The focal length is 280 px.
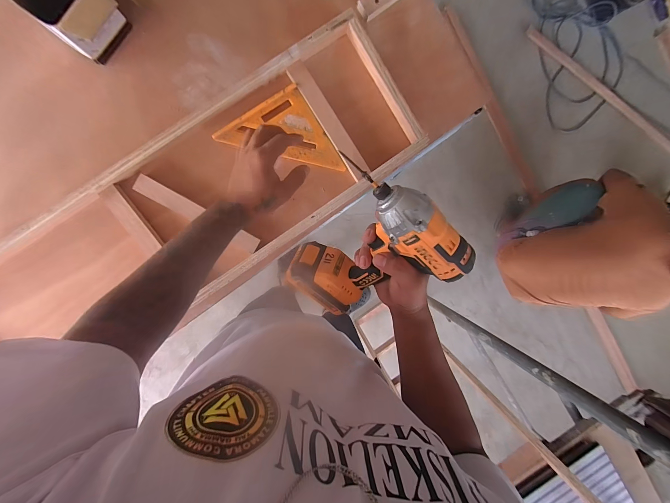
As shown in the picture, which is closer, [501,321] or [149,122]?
[149,122]

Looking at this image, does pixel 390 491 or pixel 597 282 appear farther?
pixel 597 282

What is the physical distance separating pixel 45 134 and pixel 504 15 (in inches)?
76.89

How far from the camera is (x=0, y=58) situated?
18.93 inches

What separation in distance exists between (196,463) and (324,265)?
27.2cm

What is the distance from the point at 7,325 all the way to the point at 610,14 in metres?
2.504

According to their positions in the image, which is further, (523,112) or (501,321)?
(501,321)

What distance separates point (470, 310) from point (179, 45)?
168.5cm

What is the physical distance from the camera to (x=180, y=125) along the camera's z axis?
19.23 inches

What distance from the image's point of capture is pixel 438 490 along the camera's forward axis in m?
0.225

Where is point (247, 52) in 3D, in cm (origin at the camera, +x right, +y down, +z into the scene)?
(-16.8, -38.0, 53.9)

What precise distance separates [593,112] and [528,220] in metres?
0.880

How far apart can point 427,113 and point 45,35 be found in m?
0.692

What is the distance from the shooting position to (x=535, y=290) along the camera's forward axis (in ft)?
4.142

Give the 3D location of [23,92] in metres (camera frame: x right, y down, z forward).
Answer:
(-0.536, -0.273, 0.486)

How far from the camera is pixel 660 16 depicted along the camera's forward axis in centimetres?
148.4

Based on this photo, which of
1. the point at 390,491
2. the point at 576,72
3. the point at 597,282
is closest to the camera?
the point at 390,491

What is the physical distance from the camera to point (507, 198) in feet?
4.834

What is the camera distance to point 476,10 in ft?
4.824

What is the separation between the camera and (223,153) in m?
0.538

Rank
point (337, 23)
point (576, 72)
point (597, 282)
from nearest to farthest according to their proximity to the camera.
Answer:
1. point (337, 23)
2. point (597, 282)
3. point (576, 72)

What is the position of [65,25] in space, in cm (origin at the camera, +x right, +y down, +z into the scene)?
(-38.5, -32.2, 40.2)

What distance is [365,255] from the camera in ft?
1.229
